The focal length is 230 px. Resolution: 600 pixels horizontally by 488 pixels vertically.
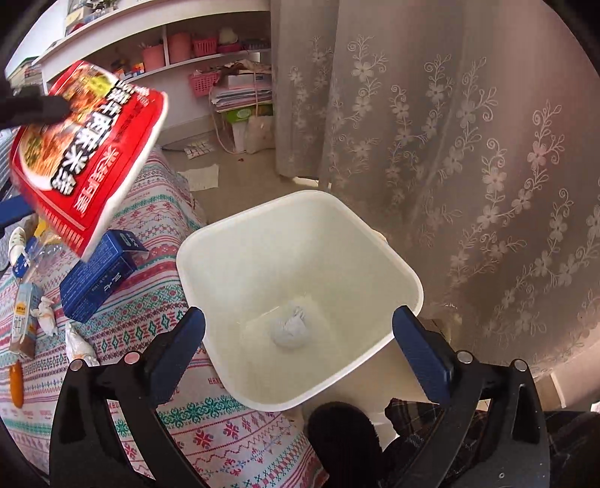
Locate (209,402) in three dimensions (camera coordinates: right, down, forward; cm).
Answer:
(-7.5, 12.9, 14.7)

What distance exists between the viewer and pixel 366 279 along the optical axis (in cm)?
29.9

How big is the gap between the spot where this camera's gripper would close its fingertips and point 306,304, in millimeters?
314

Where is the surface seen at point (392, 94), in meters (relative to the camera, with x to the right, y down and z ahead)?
(0.166, -0.271, 0.328)

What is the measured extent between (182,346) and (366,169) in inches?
18.58

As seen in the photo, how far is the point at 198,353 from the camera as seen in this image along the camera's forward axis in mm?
178

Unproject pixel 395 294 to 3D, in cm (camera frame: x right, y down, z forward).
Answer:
(11.2, 5.8, 25.2)

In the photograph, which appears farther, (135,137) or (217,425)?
(217,425)

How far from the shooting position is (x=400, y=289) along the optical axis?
243mm

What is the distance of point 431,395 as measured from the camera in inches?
2.37

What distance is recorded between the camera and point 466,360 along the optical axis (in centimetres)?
5.8

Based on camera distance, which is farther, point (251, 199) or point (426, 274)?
point (251, 199)

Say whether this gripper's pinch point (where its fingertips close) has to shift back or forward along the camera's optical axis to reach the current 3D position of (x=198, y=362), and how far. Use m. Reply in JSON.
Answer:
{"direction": "forward", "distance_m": 0.042}

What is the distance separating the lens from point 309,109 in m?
0.558

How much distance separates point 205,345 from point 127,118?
0.179m

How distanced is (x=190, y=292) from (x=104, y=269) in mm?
103

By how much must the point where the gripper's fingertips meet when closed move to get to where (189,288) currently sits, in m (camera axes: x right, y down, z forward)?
(-0.113, 0.007, 0.082)

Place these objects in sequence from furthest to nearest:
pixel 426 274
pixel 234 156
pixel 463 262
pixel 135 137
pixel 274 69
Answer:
1. pixel 234 156
2. pixel 274 69
3. pixel 426 274
4. pixel 463 262
5. pixel 135 137

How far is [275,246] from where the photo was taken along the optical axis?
13.62 inches

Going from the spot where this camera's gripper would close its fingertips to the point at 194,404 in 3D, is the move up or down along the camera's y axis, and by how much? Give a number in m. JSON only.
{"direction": "down", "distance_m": 0.093}

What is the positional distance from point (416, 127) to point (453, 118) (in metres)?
0.144

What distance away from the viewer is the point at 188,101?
0.934 meters

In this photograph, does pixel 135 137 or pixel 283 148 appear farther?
pixel 283 148

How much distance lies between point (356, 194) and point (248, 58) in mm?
1002

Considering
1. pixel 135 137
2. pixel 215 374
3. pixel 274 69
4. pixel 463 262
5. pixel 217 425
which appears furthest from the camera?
pixel 274 69

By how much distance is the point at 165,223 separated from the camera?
0.276m

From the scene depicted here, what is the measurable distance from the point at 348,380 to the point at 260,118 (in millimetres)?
882
